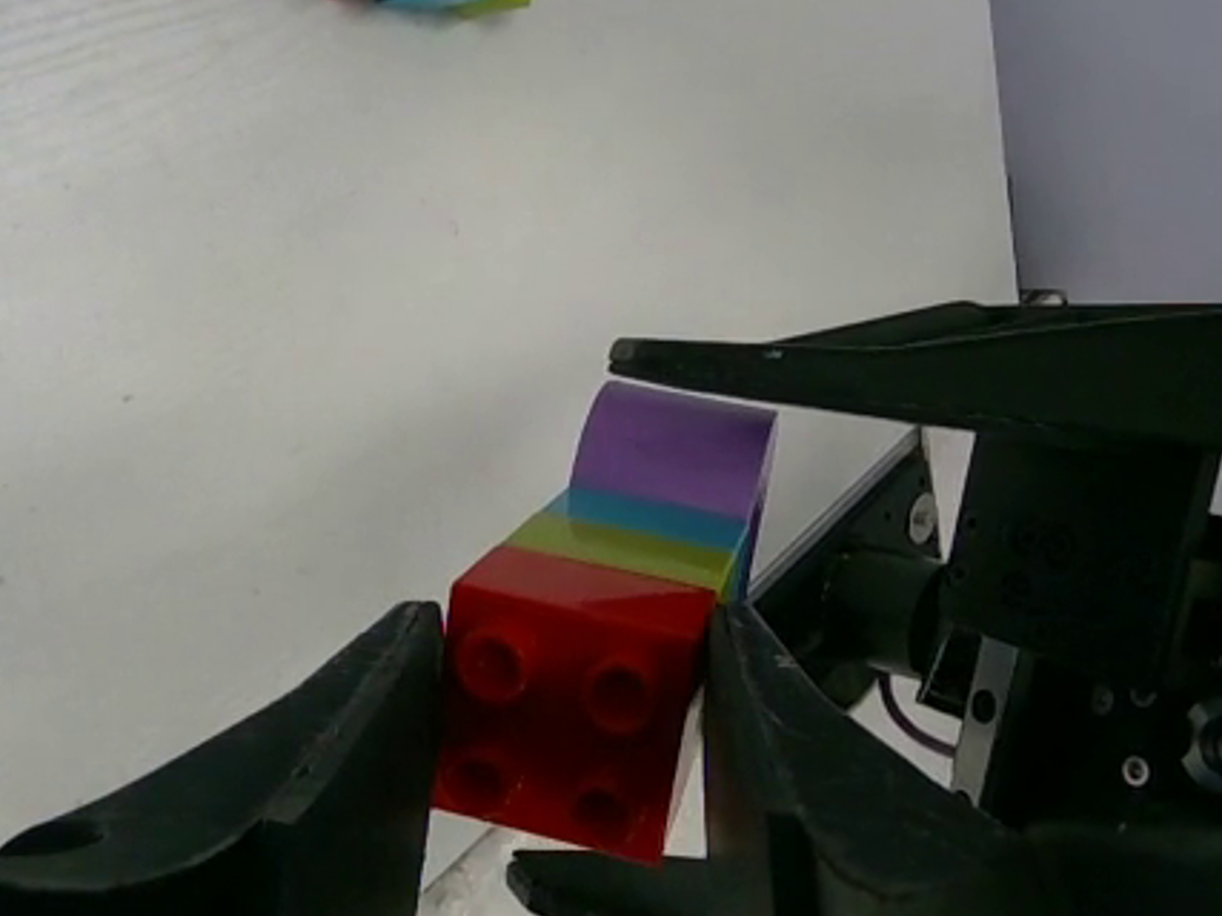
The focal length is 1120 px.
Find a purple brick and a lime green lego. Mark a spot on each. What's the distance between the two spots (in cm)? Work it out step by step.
Purple brick: pixel (653, 442), depth ≈ 19.1 cm
Lime green lego: pixel (550, 533), depth ≈ 16.5 cm
Offset in the image plane ≈ 2.2 cm
Depth offset = 19.1 - 16.5 = 2.6 cm
Straight-line distance = √(offset in the image plane² + depth offset²) = √(2.2² + 2.6²) = 3.4 cm
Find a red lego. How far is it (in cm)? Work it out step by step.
Position in the image: (570, 654)
Edges: (535, 832), (591, 566)
Apparent size = √((591 - 535)² + (832 - 566)²) = 272 px
Real size ≈ 3.4 cm
Depth = focal length · real size / apparent size = 1120 · 3.4 / 272 = 14.0 cm
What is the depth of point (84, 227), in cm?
29.9
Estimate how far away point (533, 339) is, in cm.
42.2
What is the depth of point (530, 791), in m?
0.14
